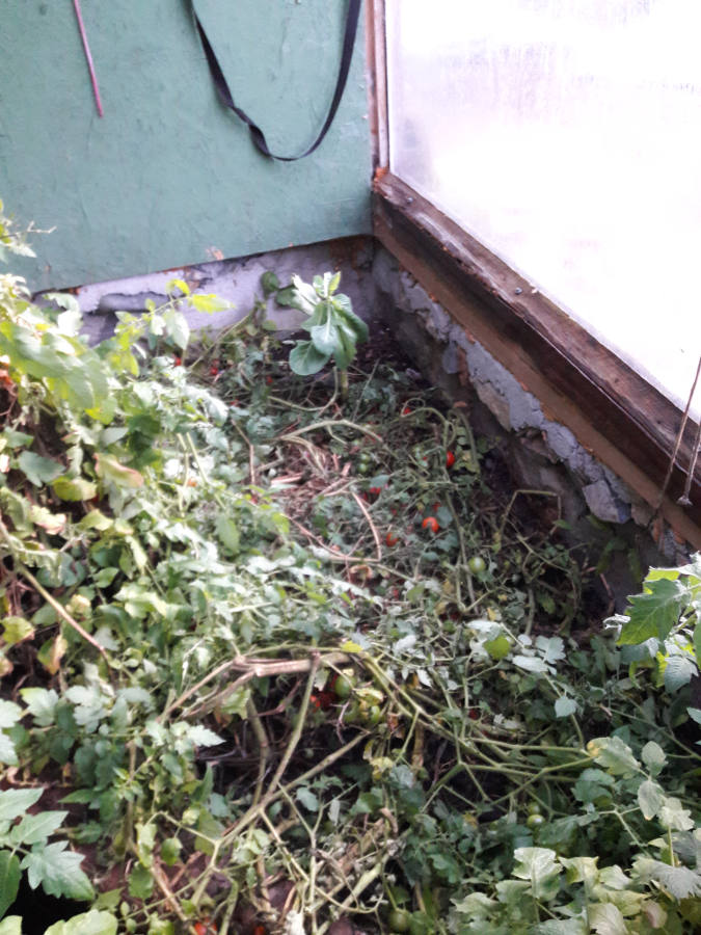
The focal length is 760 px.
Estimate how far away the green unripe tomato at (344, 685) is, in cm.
137.3
